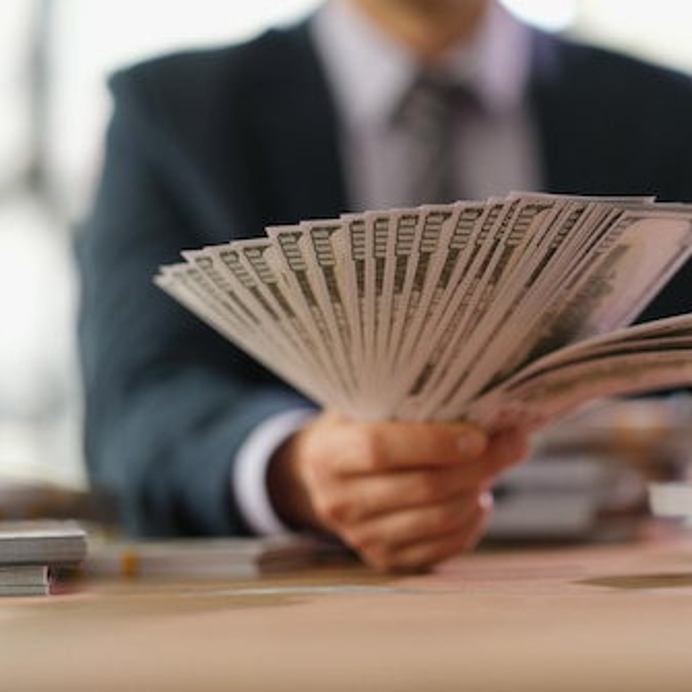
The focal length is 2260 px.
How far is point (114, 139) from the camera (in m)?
1.554
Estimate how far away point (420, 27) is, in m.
1.562
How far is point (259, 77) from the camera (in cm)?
156.1
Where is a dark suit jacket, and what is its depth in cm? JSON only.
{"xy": [290, 174], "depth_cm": 153.1}
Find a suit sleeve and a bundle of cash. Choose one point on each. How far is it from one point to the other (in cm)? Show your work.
Suit sleeve: at (158, 341), depth ≈ 143.0 cm
Bundle of cash: at (478, 310), depth ≈ 100.9 cm
Offset across the image ≈ 19.1 cm
Depth offset = 143.0 − 100.9 = 42.1 cm
Straight-line distance = √(offset across the image² + depth offset²) = √(19.1² + 42.1²) = 46.2 cm
